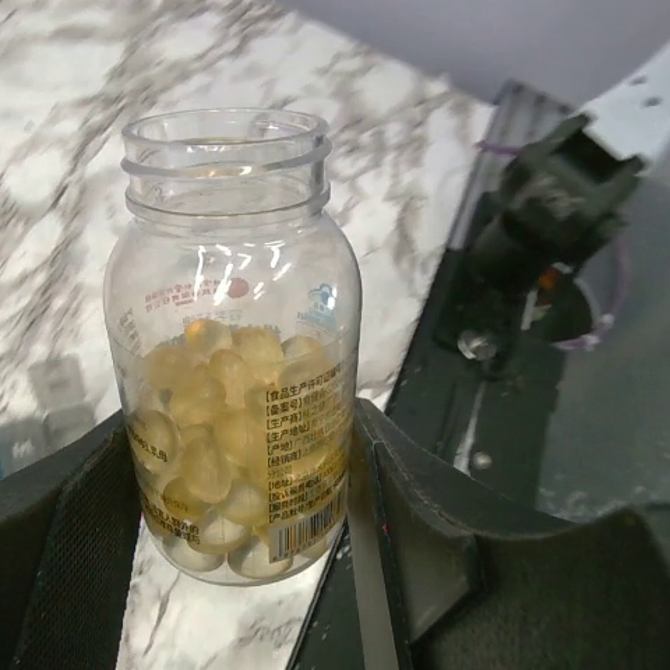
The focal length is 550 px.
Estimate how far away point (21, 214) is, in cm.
42.2
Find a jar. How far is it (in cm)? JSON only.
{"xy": [233, 289], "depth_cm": 9.4}
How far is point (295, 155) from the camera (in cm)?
8.9
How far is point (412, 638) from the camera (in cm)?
7.6
